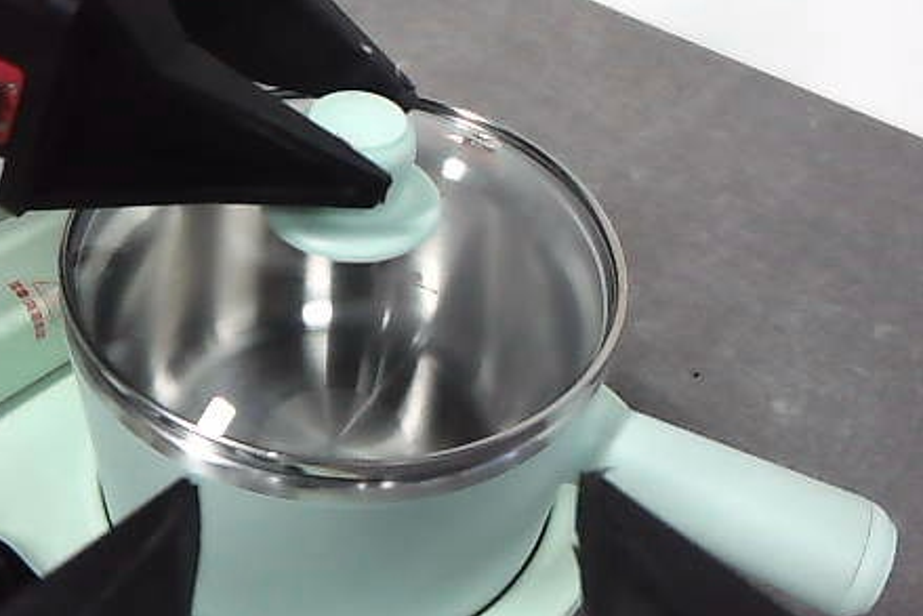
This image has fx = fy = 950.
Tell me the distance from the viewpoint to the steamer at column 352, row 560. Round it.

0.24 metres

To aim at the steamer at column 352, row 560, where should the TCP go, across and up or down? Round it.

left by 0.01 metres; down by 0.08 metres

